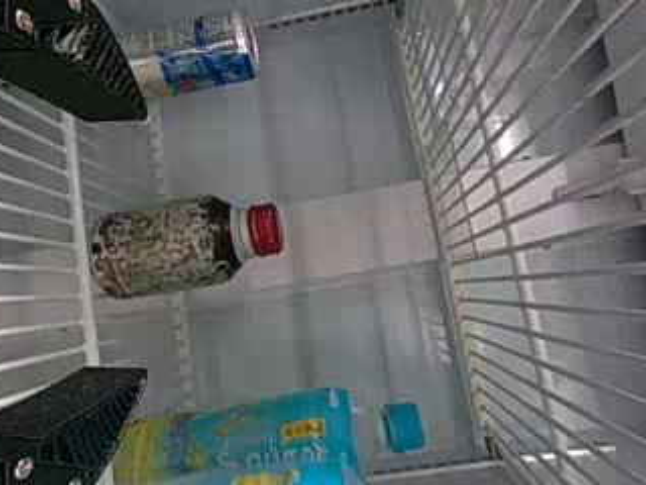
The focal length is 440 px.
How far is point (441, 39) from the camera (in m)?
0.343
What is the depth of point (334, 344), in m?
0.465
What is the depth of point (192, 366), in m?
0.457
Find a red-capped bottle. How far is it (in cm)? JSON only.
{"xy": [166, 247], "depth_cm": 29.1}
